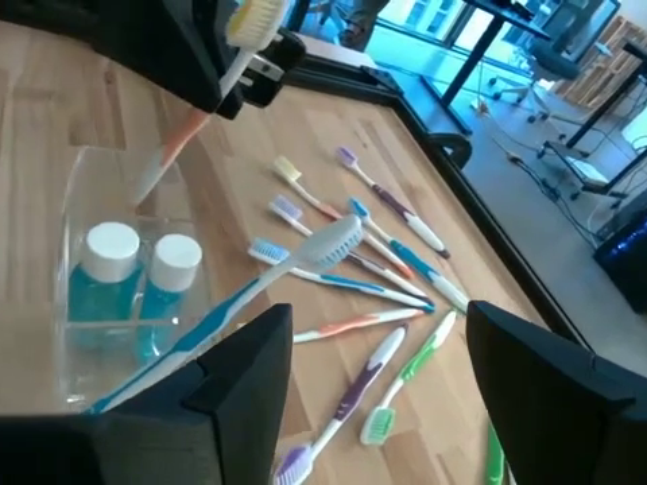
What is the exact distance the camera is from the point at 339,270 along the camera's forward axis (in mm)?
396

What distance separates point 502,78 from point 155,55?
174.88 inches

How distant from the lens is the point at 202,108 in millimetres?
205

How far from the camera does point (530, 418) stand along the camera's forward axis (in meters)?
0.076

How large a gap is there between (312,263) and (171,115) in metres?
0.321

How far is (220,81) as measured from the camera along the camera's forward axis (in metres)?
0.204

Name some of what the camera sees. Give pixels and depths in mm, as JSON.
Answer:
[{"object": "blue toothbrush", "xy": [259, 282], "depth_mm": 206}]

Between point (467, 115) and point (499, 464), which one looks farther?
point (467, 115)

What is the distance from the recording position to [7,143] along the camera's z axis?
1.128ft

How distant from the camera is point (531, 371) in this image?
0.075m

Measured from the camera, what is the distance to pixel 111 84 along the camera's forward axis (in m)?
0.444

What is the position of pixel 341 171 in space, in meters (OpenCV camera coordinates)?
(0.022, -0.083, 0.511)

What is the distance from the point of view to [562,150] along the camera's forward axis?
3.534 meters

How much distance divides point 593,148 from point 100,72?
13.634 feet

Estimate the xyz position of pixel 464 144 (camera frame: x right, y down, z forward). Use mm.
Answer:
(212, -147, 645)

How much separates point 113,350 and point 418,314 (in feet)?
0.823

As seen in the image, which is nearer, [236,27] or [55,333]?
[236,27]

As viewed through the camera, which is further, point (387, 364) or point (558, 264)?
point (558, 264)
